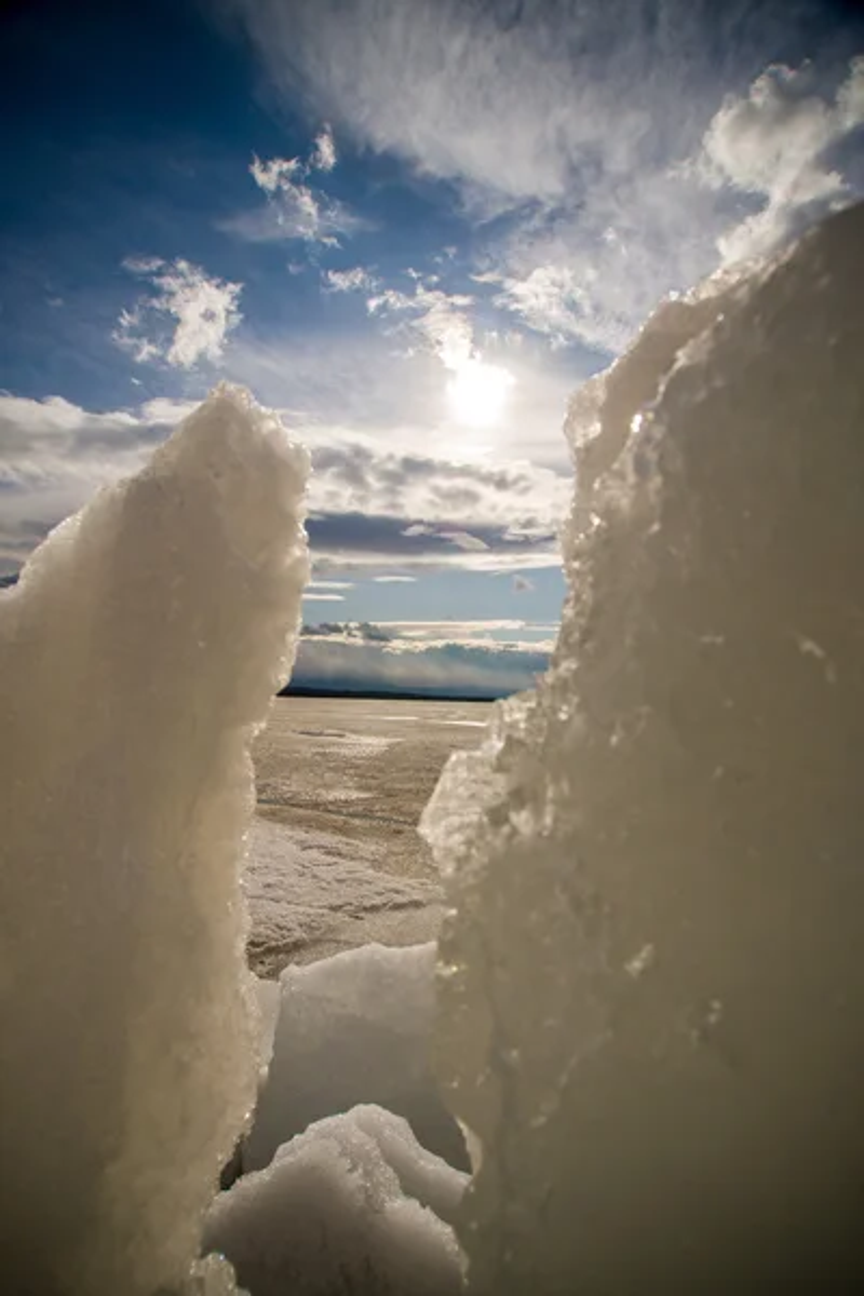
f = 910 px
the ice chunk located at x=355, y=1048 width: 0.40 m
